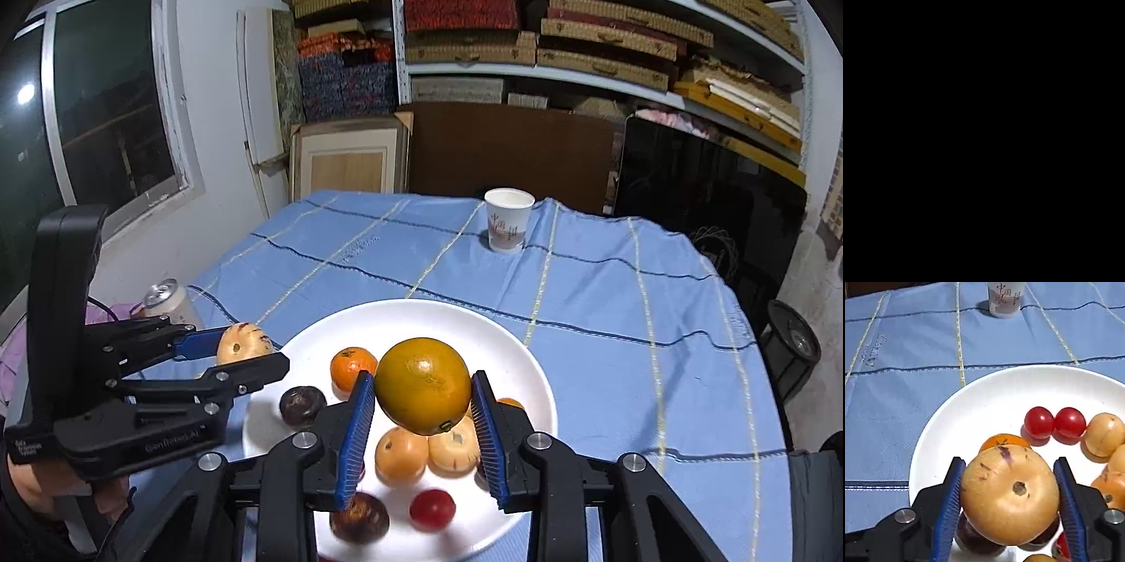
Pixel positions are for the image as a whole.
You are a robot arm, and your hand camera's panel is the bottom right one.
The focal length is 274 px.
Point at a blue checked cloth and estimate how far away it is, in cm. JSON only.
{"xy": [857, 381], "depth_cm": 31.1}
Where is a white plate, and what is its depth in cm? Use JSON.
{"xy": [968, 412], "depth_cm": 25.4}
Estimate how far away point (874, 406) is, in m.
0.284
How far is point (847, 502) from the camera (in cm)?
19.9
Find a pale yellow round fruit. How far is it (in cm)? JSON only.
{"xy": [1010, 498], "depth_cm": 9.3}
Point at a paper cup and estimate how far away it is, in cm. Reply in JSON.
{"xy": [1007, 290], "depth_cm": 40.9}
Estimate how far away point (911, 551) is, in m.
0.065
